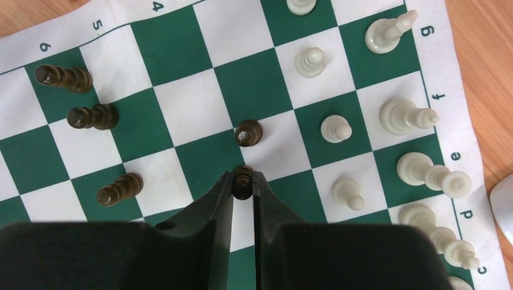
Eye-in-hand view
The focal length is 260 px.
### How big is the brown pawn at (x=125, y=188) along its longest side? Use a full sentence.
The maximum extent of the brown pawn at (x=125, y=188) is roughly 2.7 cm.

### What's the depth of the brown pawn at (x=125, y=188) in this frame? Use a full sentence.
The depth at the brown pawn at (x=125, y=188) is 14.8 cm.

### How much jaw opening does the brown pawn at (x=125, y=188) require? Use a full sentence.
The true width of the brown pawn at (x=125, y=188) is 1.2 cm.

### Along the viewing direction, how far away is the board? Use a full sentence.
The z-distance from the camera to the board is 15.1 cm.

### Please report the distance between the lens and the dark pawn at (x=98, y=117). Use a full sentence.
The dark pawn at (x=98, y=117) sits 14.4 cm from the camera.

